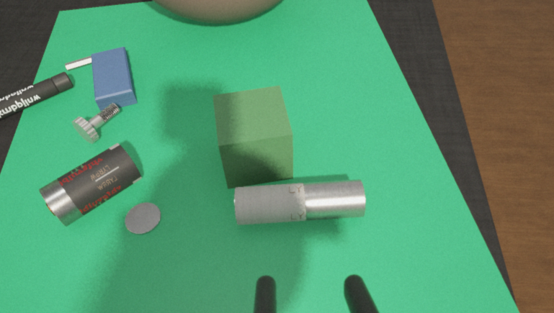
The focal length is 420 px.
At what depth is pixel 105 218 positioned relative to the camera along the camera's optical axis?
242 millimetres

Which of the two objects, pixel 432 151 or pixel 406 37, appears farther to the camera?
pixel 406 37

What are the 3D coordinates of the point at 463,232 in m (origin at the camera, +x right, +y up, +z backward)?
(0.102, -0.041, -0.229)

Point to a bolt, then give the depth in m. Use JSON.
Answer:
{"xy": [94, 123], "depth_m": 0.275}

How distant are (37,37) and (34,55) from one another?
27 millimetres

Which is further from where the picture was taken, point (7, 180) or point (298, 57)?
point (298, 57)

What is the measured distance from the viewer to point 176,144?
277 millimetres

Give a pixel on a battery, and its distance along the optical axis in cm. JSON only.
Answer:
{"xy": [300, 201], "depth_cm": 22.2}

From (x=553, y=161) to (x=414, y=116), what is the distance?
1002mm

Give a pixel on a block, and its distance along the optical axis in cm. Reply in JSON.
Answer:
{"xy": [253, 137], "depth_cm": 22.4}

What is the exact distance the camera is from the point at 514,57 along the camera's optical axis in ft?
4.397

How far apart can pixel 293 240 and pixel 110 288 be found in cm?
10.0

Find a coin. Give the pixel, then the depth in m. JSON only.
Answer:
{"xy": [143, 218], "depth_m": 0.239}

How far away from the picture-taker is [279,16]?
36.7 centimetres

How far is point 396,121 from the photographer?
283 mm

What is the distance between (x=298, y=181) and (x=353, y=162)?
3.7cm

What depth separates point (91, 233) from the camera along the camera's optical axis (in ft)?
0.775

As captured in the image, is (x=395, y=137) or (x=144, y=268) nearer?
(x=144, y=268)

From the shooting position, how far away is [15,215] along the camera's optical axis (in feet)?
0.806

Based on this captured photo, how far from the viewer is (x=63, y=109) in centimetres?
30.3

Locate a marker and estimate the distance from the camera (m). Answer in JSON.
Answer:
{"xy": [14, 103], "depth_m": 0.294}

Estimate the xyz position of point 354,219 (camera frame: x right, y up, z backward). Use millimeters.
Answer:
(44, -35, -237)
